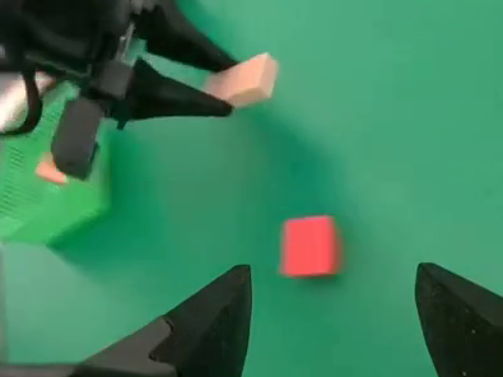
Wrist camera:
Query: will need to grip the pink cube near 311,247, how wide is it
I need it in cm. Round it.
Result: Approximately 4 cm.
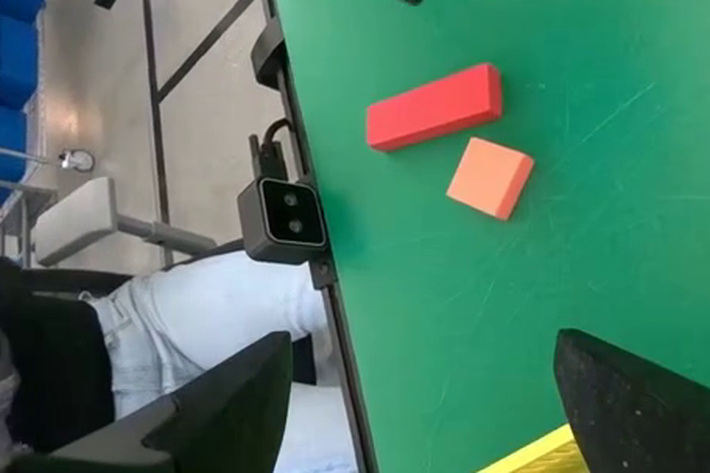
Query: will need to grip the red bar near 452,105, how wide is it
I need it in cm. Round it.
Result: Approximately 3 cm.
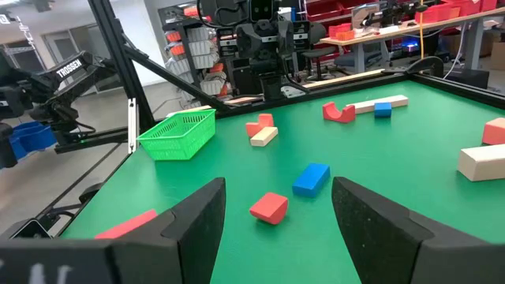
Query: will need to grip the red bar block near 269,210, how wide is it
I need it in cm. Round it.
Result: Approximately 4 cm.
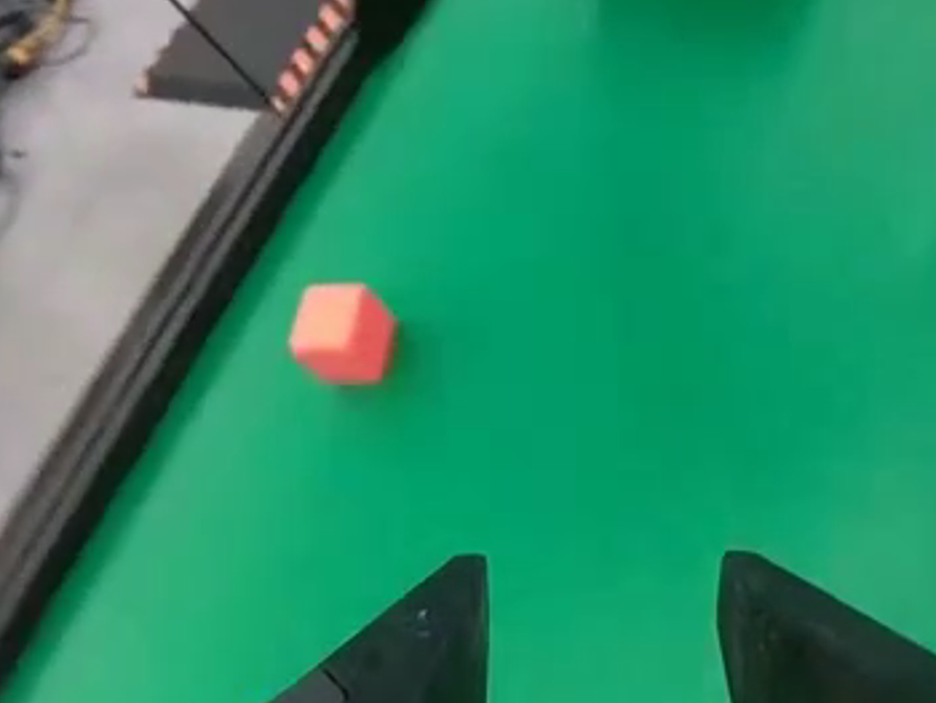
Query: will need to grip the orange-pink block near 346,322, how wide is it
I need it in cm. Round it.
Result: Approximately 4 cm.
